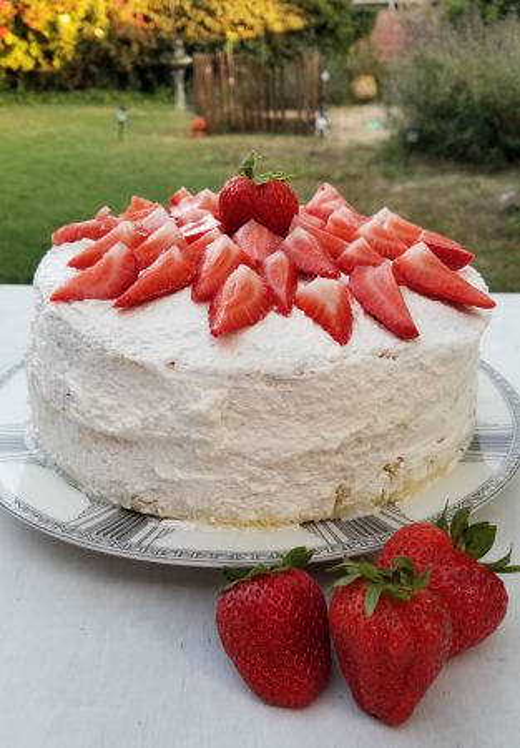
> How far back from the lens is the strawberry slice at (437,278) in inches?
26.6
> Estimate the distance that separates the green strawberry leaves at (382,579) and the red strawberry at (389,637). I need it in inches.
0.8
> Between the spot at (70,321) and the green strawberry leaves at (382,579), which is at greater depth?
spot at (70,321)
